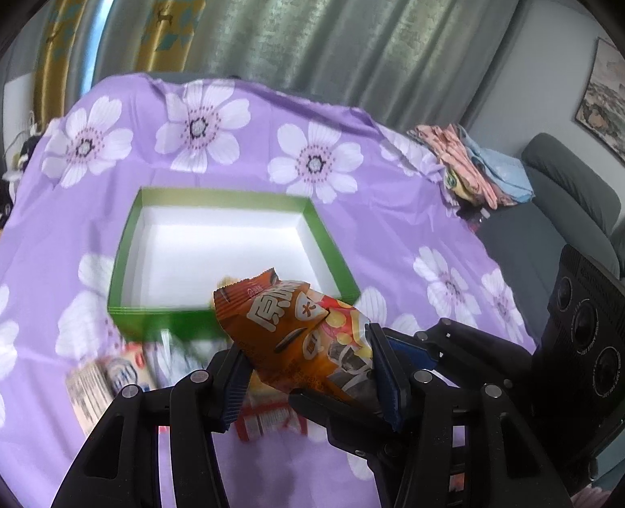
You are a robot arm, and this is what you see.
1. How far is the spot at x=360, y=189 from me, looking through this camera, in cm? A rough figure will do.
Estimated at 62 cm.
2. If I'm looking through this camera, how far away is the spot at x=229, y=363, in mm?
The depth is 84 mm.
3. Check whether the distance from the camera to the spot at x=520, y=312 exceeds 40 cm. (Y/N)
Y
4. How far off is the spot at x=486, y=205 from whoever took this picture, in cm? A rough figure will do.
70 cm or so.
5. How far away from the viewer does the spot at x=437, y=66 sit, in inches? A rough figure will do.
It's 34 in away.
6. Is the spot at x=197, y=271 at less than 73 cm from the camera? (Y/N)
Y
